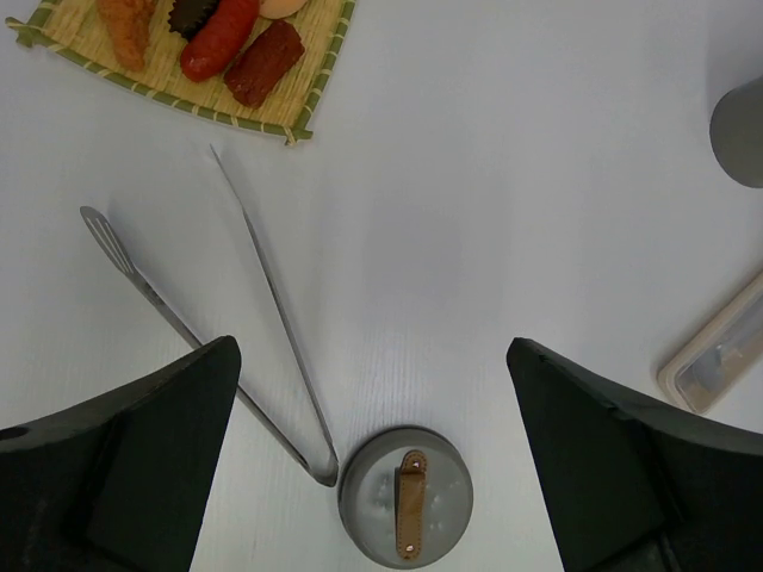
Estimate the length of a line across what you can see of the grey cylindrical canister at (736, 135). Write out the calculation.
Actual size ≈ 8.7 cm
Opposite edges: (736, 88), (736, 180)
Apparent size = 180 - 88 = 92 px
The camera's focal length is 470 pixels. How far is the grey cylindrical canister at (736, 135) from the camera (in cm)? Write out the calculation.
Depth = focal length · actual size / apparent size = 470 · 8.7 / 92 = 44.4 cm
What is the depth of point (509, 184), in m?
0.414
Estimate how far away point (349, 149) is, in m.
0.389
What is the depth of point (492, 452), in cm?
39.7
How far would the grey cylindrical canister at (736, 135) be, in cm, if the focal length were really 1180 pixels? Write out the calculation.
Depth = focal length · actual size / apparent size = 1180 · 8.7 / 92 = 111.6 cm
